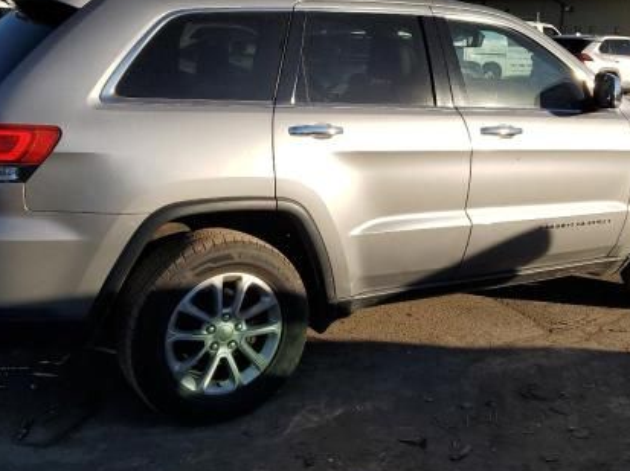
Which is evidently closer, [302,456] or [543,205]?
[302,456]

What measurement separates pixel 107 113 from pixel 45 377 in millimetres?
1474

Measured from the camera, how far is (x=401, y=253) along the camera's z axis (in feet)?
12.0

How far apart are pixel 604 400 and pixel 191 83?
7.67ft

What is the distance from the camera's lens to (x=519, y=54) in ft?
13.3

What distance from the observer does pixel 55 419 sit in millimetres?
3401

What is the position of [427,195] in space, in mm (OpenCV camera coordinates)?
(524, -185, 3642)

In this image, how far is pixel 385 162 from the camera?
349 centimetres

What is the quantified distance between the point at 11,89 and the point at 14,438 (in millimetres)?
1402

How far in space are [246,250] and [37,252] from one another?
2.66 ft

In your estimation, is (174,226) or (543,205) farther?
(543,205)

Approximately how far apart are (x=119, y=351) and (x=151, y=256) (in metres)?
0.40

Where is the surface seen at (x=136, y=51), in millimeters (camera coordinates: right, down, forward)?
(-706, -731, 3096)

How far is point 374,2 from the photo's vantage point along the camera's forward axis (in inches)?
144

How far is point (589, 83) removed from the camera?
422 centimetres

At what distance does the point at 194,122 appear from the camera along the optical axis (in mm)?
3104

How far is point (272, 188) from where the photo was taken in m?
3.21

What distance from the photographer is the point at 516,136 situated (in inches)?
152

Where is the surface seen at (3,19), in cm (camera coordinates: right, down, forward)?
(-140, -97, 352)

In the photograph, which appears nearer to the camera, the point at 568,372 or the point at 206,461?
the point at 206,461

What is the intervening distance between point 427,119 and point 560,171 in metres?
0.87
